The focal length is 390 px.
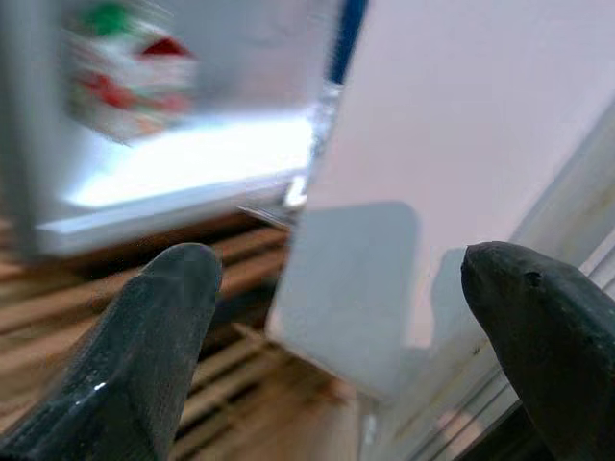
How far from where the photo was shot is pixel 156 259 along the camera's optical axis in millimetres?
85

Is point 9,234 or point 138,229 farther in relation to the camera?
point 138,229

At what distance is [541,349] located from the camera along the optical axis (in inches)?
2.86

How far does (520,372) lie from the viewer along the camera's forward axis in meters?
0.081

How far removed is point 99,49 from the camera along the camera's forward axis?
0.283m

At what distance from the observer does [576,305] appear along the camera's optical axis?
0.213 ft

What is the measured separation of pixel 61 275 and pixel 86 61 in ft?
0.532

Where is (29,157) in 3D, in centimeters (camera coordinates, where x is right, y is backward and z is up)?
(-16.2, -22.2, 3.8)

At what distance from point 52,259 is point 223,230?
14.0 centimetres

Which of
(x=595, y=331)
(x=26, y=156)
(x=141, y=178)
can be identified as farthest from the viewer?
(x=141, y=178)

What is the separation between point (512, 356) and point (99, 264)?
29.4 cm

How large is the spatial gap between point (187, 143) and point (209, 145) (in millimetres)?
21

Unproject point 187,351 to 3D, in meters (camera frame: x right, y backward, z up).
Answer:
(-0.025, -0.081, -0.027)

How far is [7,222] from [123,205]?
7.1 centimetres

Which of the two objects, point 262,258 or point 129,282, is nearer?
point 129,282

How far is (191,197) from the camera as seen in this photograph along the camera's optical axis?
12.80 inches

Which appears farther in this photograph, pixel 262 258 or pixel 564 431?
pixel 262 258

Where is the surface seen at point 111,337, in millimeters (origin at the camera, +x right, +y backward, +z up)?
(-31, -60, -18)

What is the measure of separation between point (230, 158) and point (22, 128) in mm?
178

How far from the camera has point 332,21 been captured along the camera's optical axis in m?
0.475

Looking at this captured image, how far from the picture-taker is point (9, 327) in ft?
0.720

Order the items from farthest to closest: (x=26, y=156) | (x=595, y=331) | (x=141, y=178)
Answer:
1. (x=141, y=178)
2. (x=26, y=156)
3. (x=595, y=331)

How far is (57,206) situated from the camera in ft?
0.829
